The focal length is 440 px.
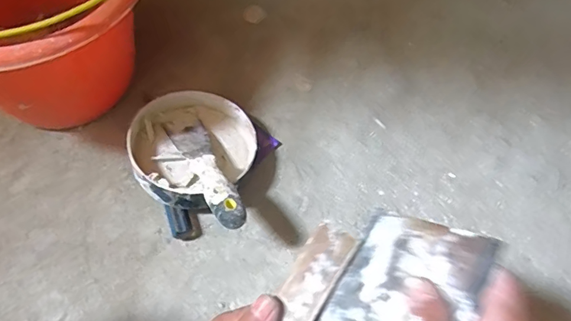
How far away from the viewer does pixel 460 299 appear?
25.3 centimetres

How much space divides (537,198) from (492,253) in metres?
0.34

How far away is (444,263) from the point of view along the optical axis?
0.27 metres

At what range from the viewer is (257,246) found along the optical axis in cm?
52.2

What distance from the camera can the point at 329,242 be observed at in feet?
1.01

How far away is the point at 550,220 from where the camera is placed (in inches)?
20.76

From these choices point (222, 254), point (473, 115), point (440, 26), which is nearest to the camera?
point (222, 254)

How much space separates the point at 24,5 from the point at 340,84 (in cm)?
41.6

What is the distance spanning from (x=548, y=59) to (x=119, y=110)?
608 millimetres

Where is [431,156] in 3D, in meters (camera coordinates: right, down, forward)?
(0.185, -0.005, 0.564)

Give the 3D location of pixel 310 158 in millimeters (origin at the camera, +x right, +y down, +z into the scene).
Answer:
(31, -3, 570)

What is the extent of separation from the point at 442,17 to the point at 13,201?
64.9 cm

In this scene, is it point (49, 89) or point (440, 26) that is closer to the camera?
point (49, 89)

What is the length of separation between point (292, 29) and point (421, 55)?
0.636ft

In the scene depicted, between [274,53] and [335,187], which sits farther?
[274,53]

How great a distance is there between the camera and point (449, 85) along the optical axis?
61.6 centimetres

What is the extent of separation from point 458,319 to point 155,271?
0.36 meters

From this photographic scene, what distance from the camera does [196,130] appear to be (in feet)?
1.82

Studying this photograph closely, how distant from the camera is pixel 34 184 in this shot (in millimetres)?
558

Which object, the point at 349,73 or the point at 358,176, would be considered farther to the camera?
the point at 349,73

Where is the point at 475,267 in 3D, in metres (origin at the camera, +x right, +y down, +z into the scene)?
(0.110, 0.062, 0.257)

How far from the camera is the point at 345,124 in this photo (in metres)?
0.59

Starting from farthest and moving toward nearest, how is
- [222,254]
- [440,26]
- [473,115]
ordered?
[440,26], [473,115], [222,254]
